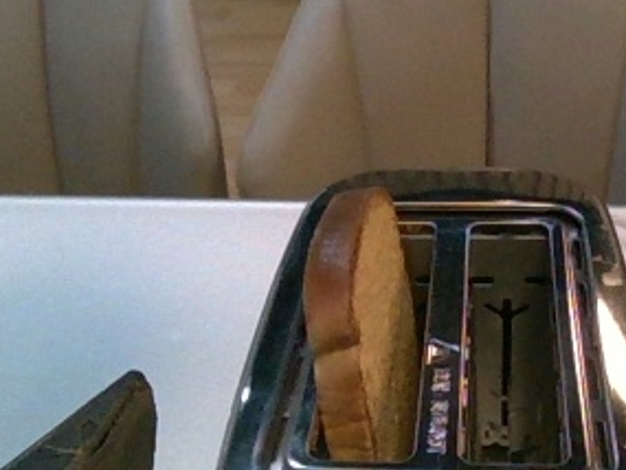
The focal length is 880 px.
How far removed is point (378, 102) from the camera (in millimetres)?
902

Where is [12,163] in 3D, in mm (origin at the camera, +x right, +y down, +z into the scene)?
(-342, -83, 1064)

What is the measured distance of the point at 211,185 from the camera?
3.049 ft

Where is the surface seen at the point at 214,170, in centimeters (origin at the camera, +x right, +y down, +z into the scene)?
(-9.9, -6.7, 92.5)

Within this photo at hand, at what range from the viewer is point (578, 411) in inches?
12.07

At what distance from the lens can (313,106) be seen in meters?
0.862

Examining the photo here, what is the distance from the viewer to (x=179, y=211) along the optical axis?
823 mm

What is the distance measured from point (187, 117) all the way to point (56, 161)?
22.8 centimetres

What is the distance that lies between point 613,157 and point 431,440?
65.9cm

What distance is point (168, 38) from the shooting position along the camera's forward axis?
3.063 ft

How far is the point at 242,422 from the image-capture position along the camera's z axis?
0.325 meters

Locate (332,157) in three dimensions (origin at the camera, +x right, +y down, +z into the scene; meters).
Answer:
(0.021, -0.079, 0.886)

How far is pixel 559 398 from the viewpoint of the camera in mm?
318

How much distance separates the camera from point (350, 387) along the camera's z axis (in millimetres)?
319

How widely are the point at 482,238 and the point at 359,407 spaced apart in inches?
4.94
